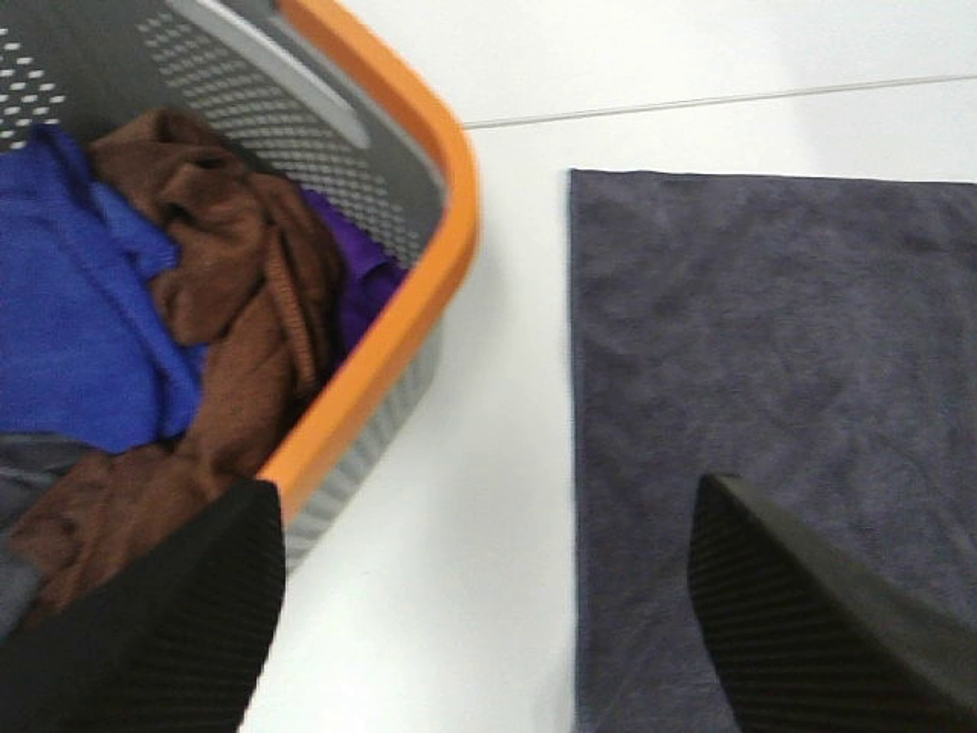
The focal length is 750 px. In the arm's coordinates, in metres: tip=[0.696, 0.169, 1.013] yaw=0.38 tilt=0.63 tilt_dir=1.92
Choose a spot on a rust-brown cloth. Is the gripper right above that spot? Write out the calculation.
Rust-brown cloth: pixel (252, 289)
Where the gripper would land: (462, 535)
Offset right in the picture: about -0.102 m
Offset up in the picture: about 0.112 m
Picture right, in the arm's axes = (cos(yaw), sin(yaw)) = (cos(0.38), sin(0.38)) = (0.929, 0.371)
Picture up, in the arm's axes = (-sin(yaw), cos(yaw)) = (-0.371, 0.929)
Move = offset right * picture right + offset up * picture up = -0.102 * (0.929, 0.371) + 0.112 * (-0.371, 0.929) = (-0.136, 0.066) m
Goal = tip + move = (0.696, 0.169) + (-0.136, 0.066) = (0.560, 0.235) m
Length of the move = sqrt((-0.136)^2 + 0.066^2) = 0.151 m
Lined up (within 0.02 m)? 0.151 >= 0.02, so no
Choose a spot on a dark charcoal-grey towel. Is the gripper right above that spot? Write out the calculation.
Dark charcoal-grey towel: pixel (774, 329)
Where the gripper would land: (462, 535)
Offset right in the picture: about 0.178 m
Offset up in the picture: about 0.116 m
Picture right, in the arm's axes = (cos(yaw), sin(yaw)) = (cos(0.38), sin(0.38)) = (0.929, 0.371)
Picture up, in the arm's axes = (-sin(yaw), cos(yaw)) = (-0.371, 0.929)
Move = offset right * picture right + offset up * picture up = 0.178 * (0.929, 0.371) + 0.116 * (-0.371, 0.929) = (0.122, 0.174) m
Goal = tip + move = (0.696, 0.169) + (0.122, 0.174) = (0.818, 0.343) m
Length of the move = sqrt(0.122^2 + 0.174^2) = 0.213 m
Lined up (within 0.02 m)? 0.213 >= 0.02, so no
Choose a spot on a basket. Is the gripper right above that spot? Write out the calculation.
Basket: pixel (313, 100)
Where the gripper would land: (462, 535)
Offset right in the picture: about -0.065 m
Offset up in the picture: about 0.172 m
Picture right, in the arm's axes = (cos(yaw), sin(yaw)) = (cos(0.38), sin(0.38)) = (0.929, 0.371)
Picture up, in the arm's axes = (-sin(yaw), cos(yaw)) = (-0.371, 0.929)
Move = offset right * picture right + offset up * picture up = -0.065 * (0.929, 0.371) + 0.172 * (-0.371, 0.929) = (-0.124, 0.136) m
Goal = tip + move = (0.696, 0.169) + (-0.124, 0.136) = (0.572, 0.305) m
Length of the move = sqrt((-0.124)^2 + 0.136^2) = 0.184 m
Lined up (within 0.02 m)? 0.184 >= 0.02, so no
